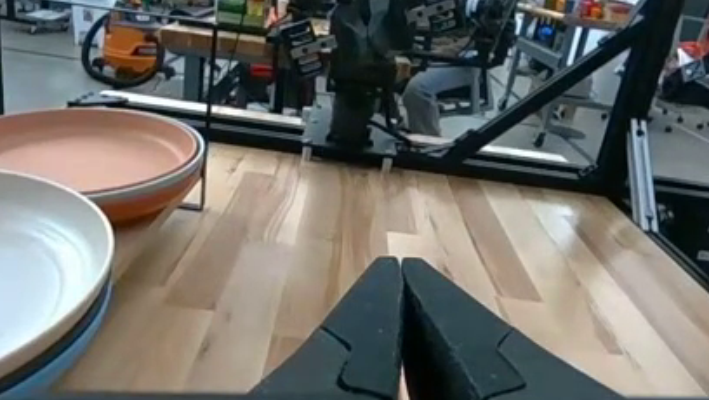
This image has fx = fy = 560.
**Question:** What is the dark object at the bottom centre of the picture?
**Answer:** A pair of black gripper fingers

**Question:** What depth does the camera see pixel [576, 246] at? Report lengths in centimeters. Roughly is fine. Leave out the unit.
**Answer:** 62

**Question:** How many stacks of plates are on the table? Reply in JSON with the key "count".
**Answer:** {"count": 2}

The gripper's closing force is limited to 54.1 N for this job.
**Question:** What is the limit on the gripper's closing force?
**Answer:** 54.1 N

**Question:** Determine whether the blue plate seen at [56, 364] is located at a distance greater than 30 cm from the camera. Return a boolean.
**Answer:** False

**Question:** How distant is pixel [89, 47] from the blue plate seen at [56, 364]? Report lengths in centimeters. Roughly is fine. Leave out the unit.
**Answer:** 475

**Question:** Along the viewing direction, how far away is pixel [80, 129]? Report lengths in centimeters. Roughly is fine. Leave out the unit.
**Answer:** 51

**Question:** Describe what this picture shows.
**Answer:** A black gripper reaches over a wooden tabletop with stacks of plates on the left, and another robot arm and a cluttered workshop are behind it.

